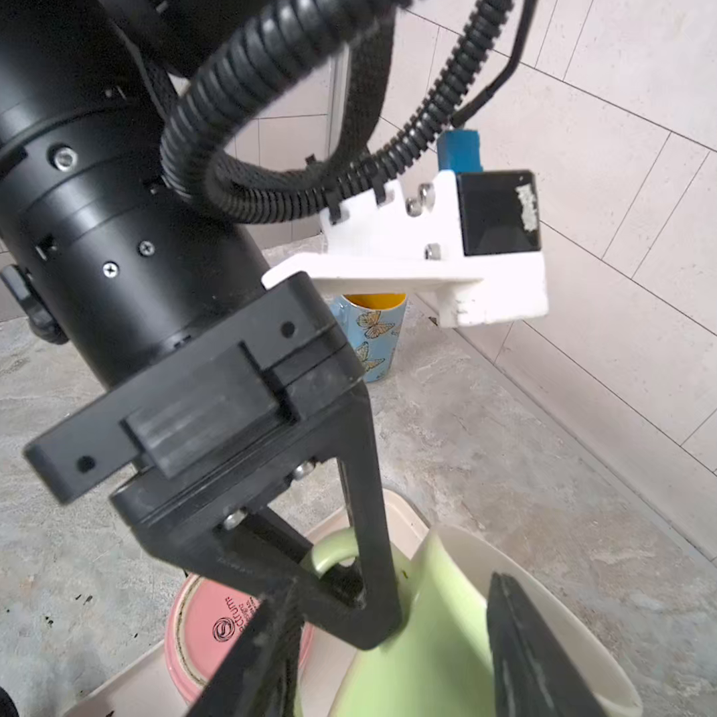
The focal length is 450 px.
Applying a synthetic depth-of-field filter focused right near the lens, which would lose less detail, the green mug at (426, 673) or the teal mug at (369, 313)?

the green mug

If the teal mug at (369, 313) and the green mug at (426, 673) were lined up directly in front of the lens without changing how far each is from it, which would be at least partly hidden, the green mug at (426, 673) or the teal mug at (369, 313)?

the teal mug

